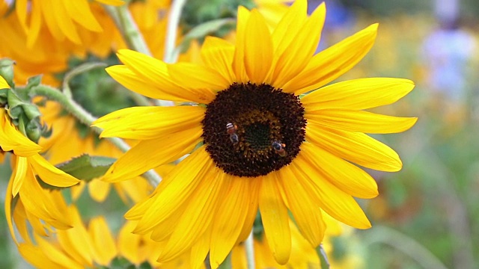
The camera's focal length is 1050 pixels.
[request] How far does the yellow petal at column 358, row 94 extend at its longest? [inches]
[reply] About 2.1 inches, I think.
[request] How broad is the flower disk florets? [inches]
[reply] Around 2.1 inches across.
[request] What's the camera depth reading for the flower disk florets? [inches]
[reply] That's 21.6 inches.
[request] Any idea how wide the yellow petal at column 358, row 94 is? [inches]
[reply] About 0.6 inches.
